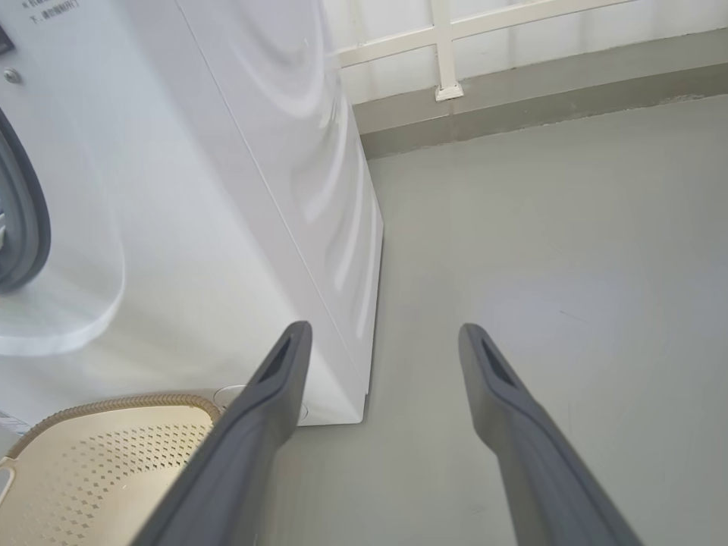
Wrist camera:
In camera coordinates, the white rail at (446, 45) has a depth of 76.9 cm.
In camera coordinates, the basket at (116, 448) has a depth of 43.5 cm.
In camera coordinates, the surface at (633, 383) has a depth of 36.2 cm.
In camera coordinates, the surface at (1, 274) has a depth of 31.0 cm.
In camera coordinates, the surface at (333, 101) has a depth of 44.1 cm.
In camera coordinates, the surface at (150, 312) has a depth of 29.7 cm.
